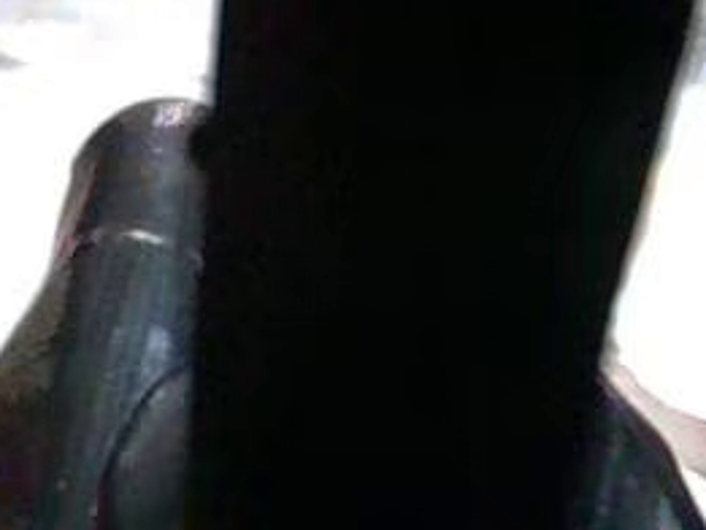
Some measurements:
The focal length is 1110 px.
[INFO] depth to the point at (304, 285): 6 cm
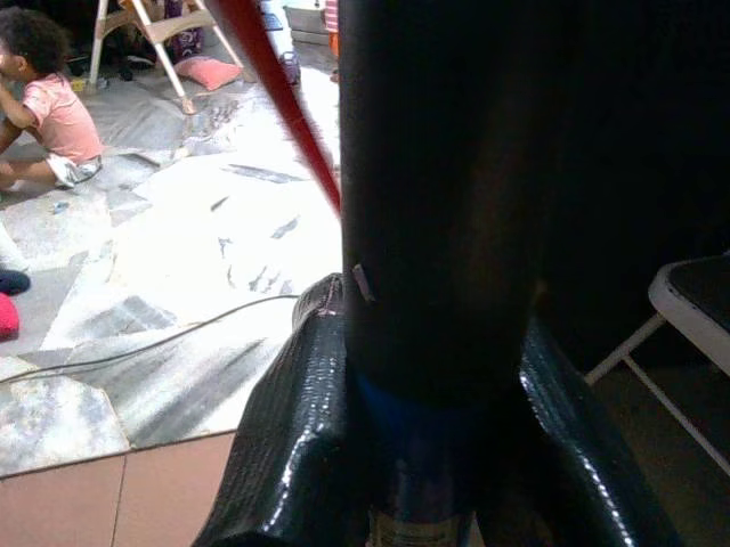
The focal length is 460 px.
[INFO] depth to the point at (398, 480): 6 cm
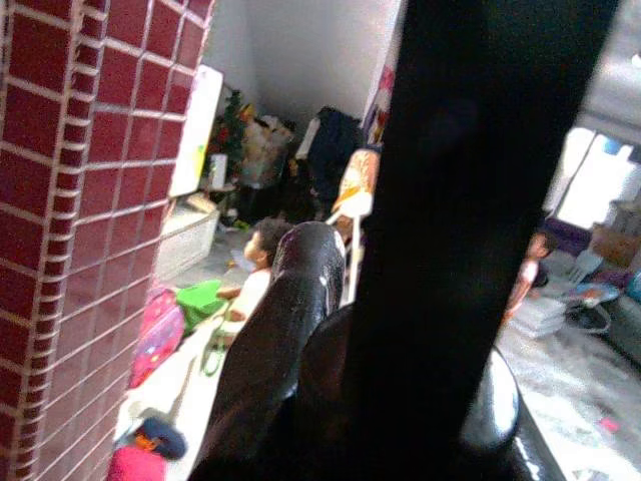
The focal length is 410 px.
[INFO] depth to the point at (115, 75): 35 cm
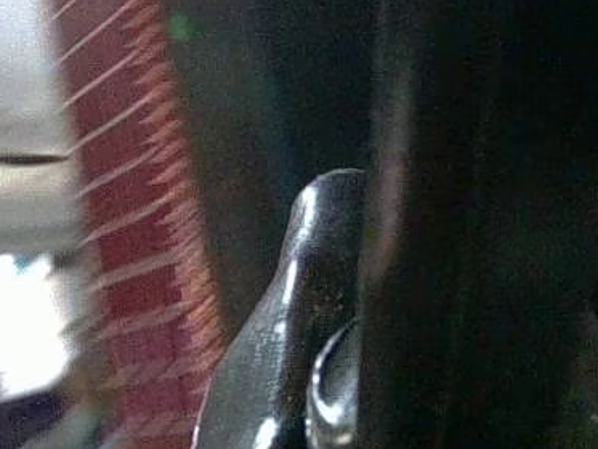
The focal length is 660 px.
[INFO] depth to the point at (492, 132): 5 cm
